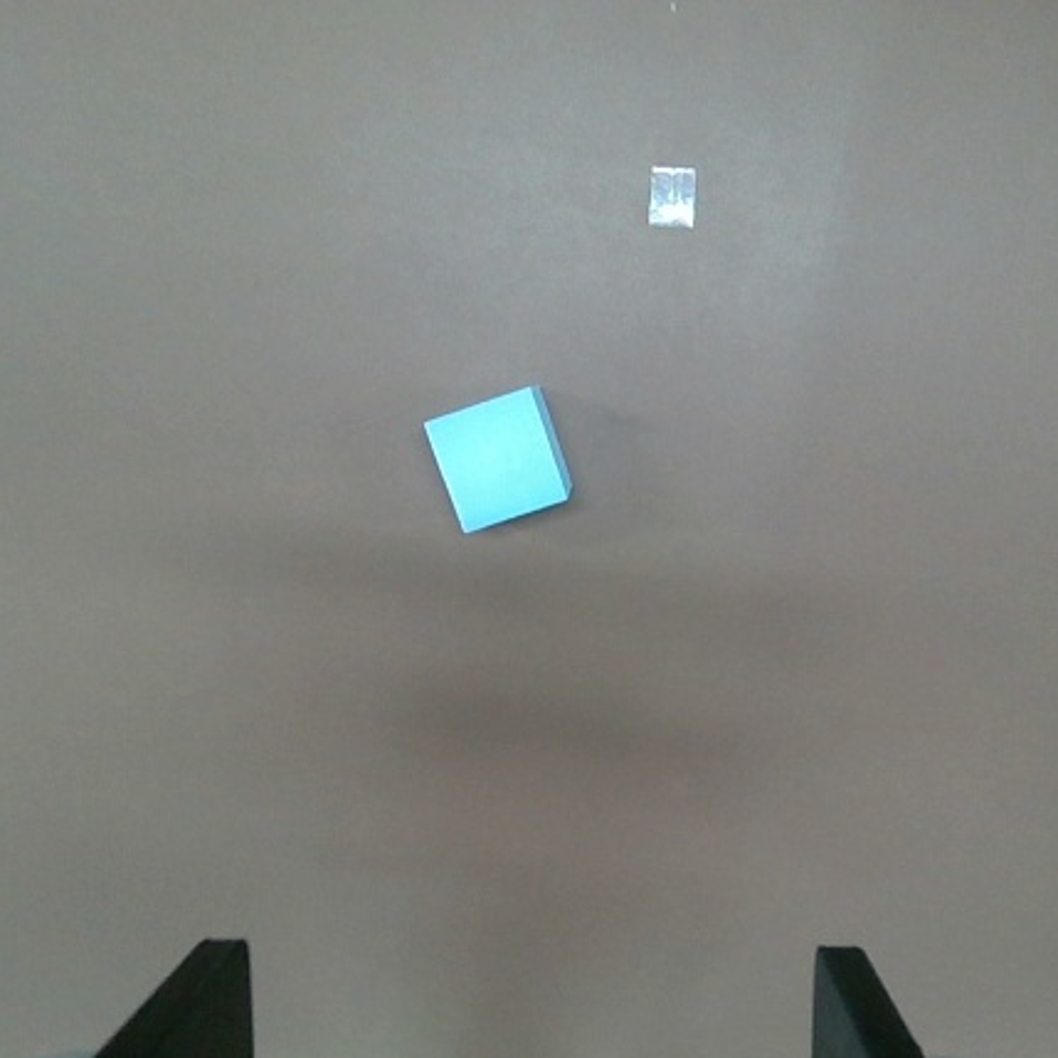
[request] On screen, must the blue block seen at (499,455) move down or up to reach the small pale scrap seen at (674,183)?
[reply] up
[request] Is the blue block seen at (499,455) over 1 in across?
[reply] yep
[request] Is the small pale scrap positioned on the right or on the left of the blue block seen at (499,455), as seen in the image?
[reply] right
